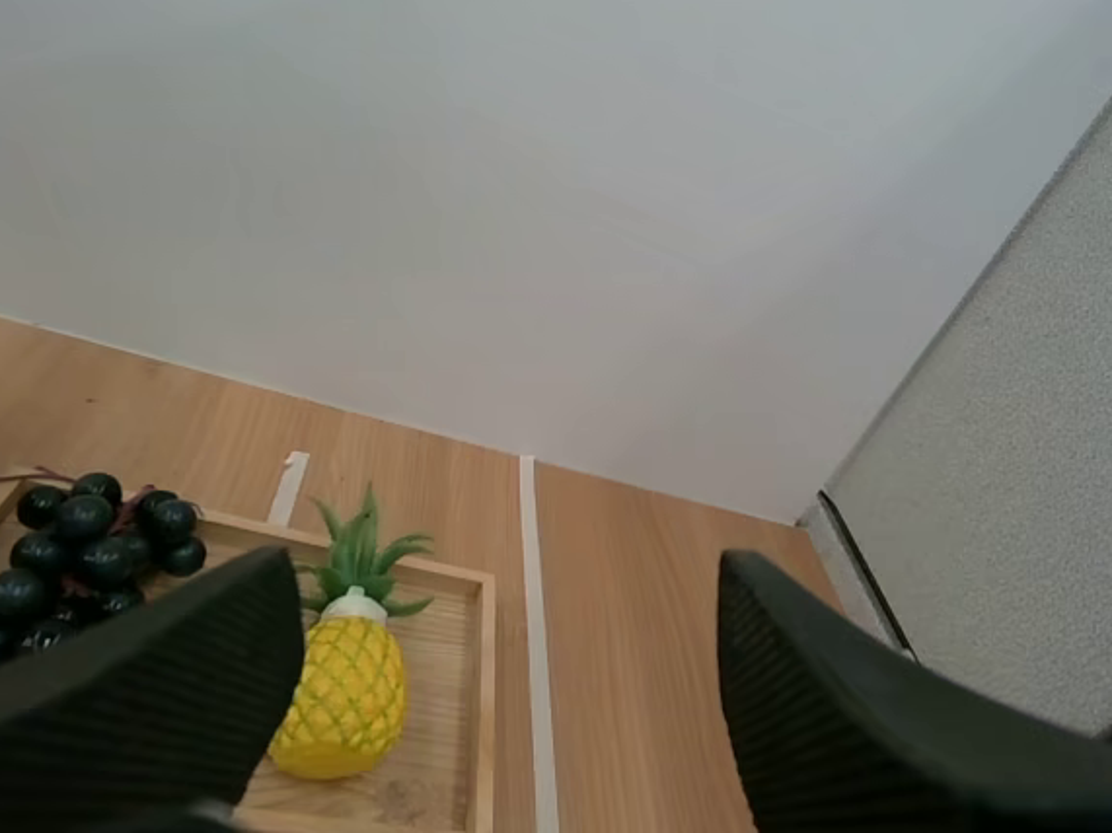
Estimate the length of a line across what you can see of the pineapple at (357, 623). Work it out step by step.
Physical size: about 12.8 cm
Opposite edges: (333, 778), (376, 507)
Apparent size = sqrt((376 - 333)^2 + (778 - 507)^2) = 274 px
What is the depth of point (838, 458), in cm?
65.3
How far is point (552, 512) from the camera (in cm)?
56.3
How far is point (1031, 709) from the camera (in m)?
0.46
